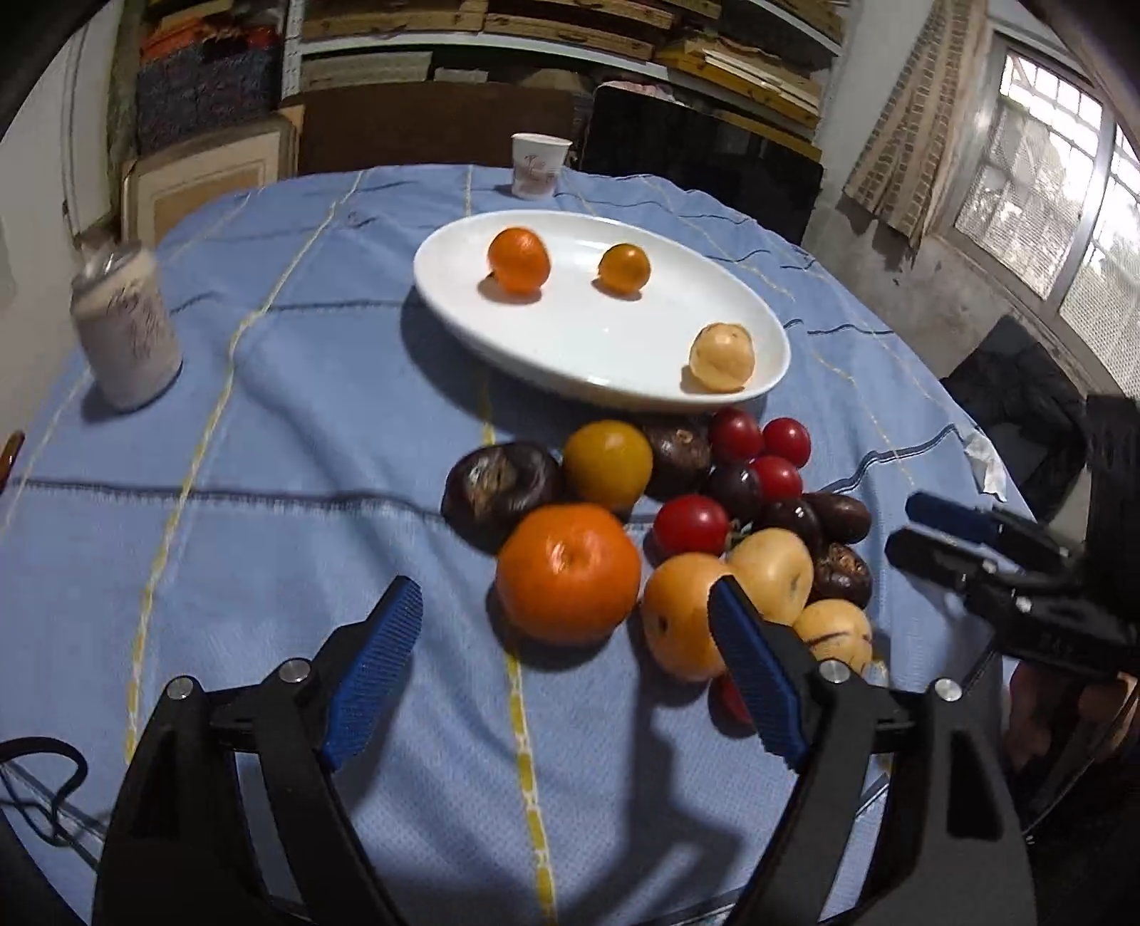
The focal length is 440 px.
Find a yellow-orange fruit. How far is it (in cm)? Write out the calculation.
Pixel: (608, 465)
Edges: (566, 444), (649, 482)
Size in the image = sqrt((649 - 566)**2 + (482 - 444)**2) = 91 px
Actual size ~ 3.7 cm
Depth = focal length * actual size / size in the image = 440 * 3.7 / 91 = 17.9 cm
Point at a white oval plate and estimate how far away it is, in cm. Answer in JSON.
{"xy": [592, 357], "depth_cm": 24.7}
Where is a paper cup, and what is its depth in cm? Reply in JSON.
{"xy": [540, 164], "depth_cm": 43.2}
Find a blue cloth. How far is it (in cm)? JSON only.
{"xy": [300, 442], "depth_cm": 17.4}
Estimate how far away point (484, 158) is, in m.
1.057
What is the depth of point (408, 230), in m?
0.345
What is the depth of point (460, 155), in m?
1.029
